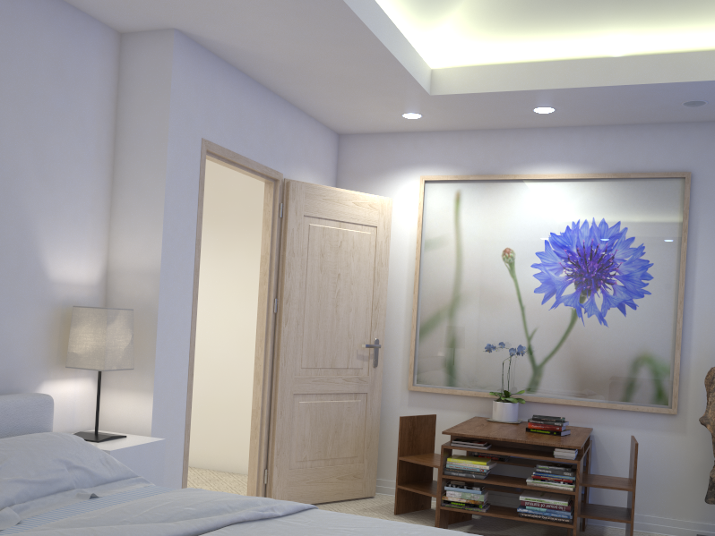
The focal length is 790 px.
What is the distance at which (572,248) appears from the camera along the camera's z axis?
16.7ft

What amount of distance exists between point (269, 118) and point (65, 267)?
1660 millimetres

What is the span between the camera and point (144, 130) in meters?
3.76

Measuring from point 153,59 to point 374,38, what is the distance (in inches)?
40.9

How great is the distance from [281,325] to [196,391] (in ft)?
4.95

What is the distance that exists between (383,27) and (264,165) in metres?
1.19

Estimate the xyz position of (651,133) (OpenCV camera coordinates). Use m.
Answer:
(1.81, -0.82, 5.00)

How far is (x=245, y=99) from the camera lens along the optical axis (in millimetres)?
4414

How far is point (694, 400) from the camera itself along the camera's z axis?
4.78m

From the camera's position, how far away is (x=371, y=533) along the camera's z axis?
2469mm

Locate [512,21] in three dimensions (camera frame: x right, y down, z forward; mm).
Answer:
(832, -1326, 4411)

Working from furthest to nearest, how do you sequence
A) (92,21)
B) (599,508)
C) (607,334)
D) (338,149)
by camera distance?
(338,149) → (607,334) → (599,508) → (92,21)

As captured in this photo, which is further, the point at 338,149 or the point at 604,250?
the point at 338,149

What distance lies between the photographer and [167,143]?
146 inches

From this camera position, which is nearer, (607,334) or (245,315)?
(607,334)

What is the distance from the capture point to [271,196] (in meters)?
4.81

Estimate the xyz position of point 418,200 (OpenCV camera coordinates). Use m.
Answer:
(0.41, -0.45, 5.44)

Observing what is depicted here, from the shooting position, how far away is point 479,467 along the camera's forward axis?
4.29 metres

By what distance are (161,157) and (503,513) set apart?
8.45 feet

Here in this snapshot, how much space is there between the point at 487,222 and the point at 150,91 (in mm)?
2441

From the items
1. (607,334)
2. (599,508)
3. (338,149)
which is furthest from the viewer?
(338,149)

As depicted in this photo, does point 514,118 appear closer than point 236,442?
Yes

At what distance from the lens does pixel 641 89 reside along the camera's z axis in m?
4.32
